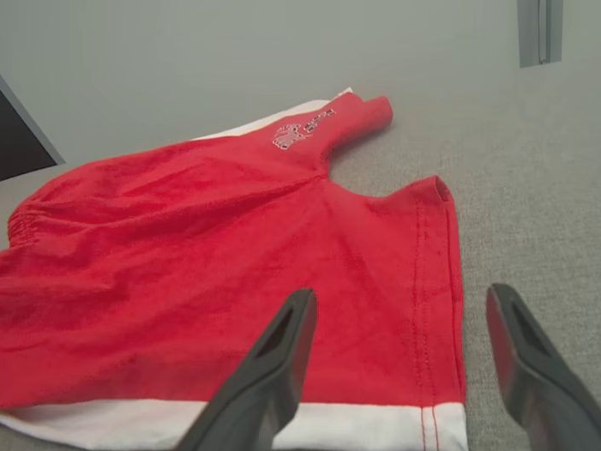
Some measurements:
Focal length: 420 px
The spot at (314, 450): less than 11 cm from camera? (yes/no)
No
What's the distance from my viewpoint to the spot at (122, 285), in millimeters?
I'd say 269 mm.
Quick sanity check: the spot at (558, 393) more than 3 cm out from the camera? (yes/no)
Yes
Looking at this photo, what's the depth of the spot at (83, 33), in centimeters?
About 84.1 cm.
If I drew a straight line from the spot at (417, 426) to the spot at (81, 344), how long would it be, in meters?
It comes to 0.178 m.
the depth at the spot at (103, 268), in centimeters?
It's roughly 27.8 cm from the lens.
